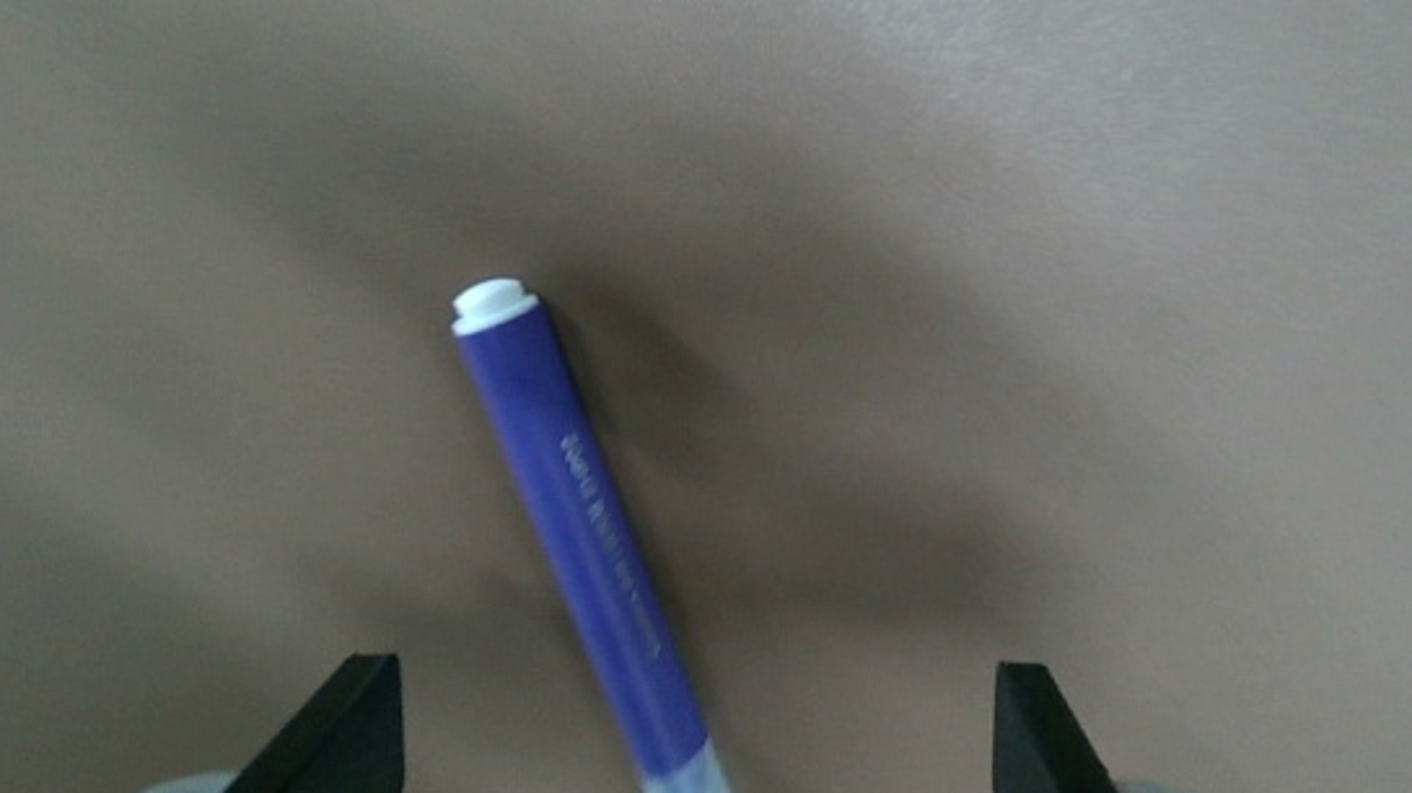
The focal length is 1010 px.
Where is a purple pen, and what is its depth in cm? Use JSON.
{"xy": [506, 338], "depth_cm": 17.4}
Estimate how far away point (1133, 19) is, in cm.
16.3
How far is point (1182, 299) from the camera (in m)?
0.17
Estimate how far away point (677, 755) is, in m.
0.19
